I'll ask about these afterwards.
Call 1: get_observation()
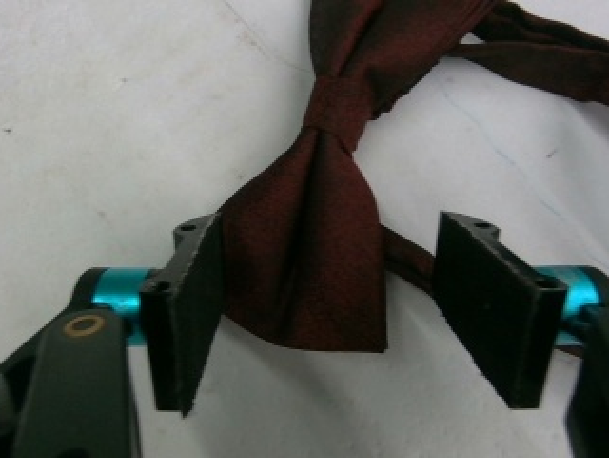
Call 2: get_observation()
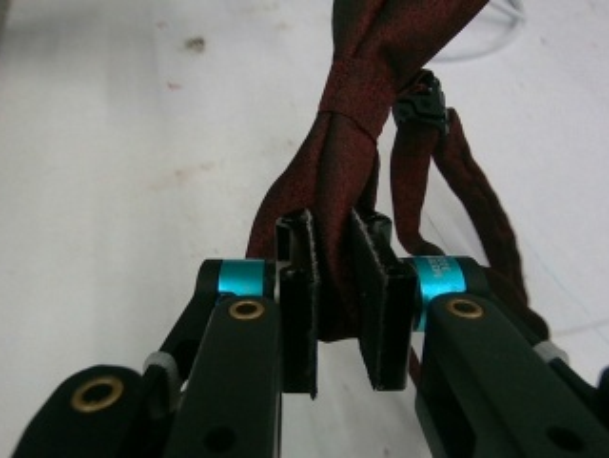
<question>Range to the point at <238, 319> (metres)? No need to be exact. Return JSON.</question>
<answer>{"result_m": 0.07}</answer>
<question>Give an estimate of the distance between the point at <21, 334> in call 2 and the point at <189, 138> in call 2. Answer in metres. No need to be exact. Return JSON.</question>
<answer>{"result_m": 0.15}</answer>
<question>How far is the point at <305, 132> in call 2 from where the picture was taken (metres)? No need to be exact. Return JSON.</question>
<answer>{"result_m": 0.26}</answer>
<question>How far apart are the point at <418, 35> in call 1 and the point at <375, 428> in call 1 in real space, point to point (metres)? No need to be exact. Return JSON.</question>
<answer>{"result_m": 0.10}</answer>
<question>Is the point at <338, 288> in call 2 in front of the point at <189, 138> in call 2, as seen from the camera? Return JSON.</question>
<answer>{"result": true}</answer>
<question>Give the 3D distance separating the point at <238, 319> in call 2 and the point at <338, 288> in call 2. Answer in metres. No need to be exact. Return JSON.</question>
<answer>{"result_m": 0.03}</answer>
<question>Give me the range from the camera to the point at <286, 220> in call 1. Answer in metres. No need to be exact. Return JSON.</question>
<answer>{"result_m": 0.10}</answer>
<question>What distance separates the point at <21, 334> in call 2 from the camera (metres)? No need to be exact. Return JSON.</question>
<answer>{"result_m": 0.19}</answer>
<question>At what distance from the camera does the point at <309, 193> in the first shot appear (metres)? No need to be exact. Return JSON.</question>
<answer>{"result_m": 0.10}</answer>
